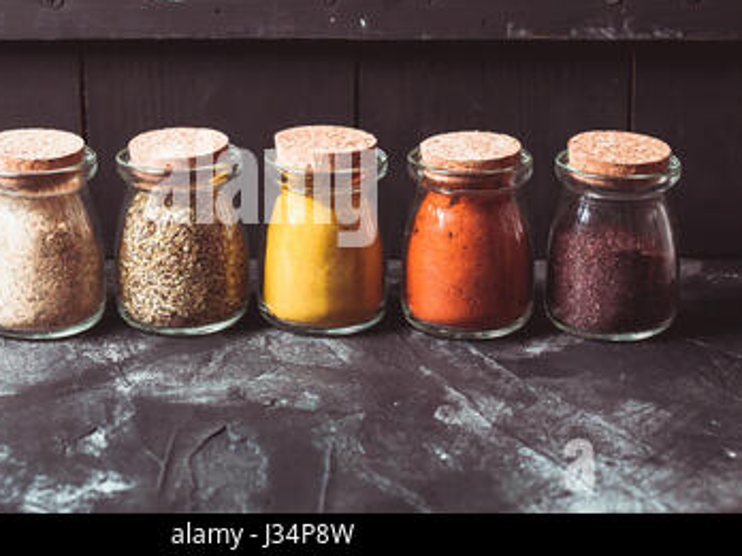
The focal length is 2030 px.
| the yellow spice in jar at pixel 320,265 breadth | 61 mm |
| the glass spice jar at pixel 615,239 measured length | 93 mm |
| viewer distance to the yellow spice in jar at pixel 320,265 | 917 mm |
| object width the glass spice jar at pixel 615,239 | 56 mm |
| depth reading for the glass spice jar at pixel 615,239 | 905 mm |
